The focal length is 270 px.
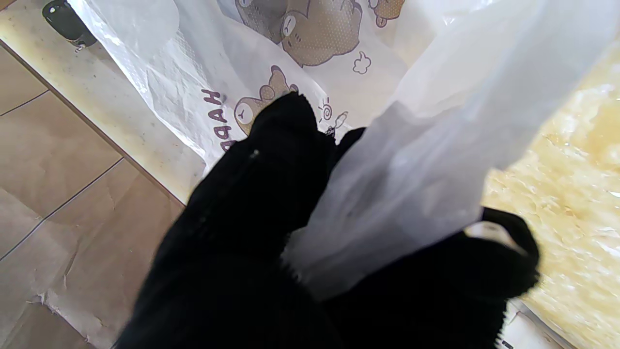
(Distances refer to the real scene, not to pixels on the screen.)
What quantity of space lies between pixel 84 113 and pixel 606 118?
0.751 m

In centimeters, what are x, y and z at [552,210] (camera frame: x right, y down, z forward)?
(28.7, 3.7, 30.6)

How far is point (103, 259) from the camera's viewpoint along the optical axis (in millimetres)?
437

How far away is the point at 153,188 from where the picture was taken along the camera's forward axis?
19.28 inches

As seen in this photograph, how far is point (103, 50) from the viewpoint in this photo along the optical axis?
572mm

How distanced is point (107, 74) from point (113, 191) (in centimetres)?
26.6

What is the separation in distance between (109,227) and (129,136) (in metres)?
0.177

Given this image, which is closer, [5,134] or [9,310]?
[9,310]

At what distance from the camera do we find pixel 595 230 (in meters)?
0.285

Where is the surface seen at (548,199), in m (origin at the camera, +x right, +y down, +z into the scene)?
(0.277, 0.024, 0.300)

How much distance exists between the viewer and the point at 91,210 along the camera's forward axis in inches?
18.03

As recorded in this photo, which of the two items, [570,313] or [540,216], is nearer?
[540,216]

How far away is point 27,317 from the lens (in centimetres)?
39.3

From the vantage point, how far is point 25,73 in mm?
522

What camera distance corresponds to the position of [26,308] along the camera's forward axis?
39.6cm

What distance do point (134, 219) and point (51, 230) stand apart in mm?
128

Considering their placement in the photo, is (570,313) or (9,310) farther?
(570,313)
